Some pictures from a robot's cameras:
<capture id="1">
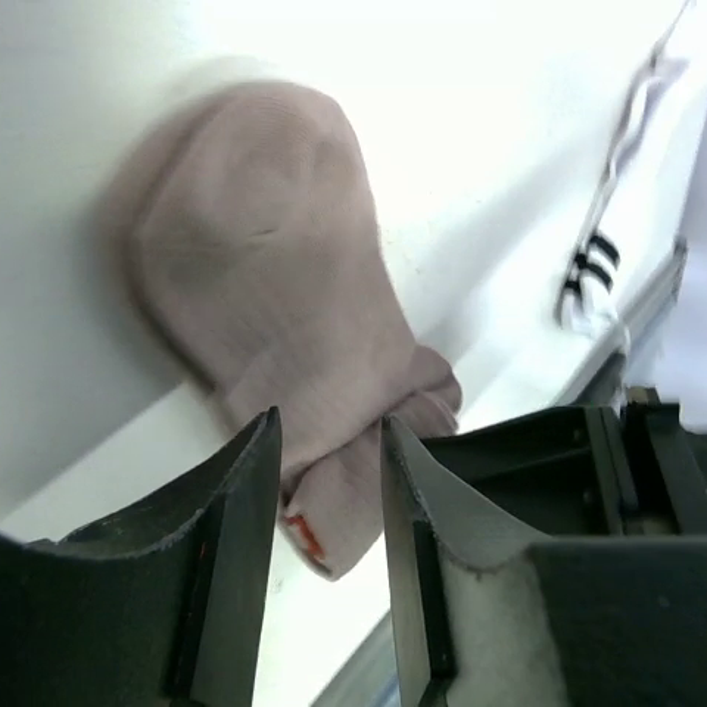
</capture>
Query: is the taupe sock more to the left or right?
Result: left
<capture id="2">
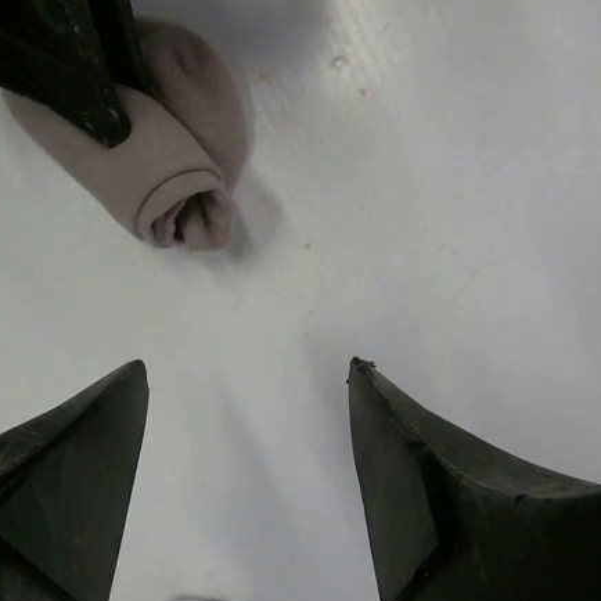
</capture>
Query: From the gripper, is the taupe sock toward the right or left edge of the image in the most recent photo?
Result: left
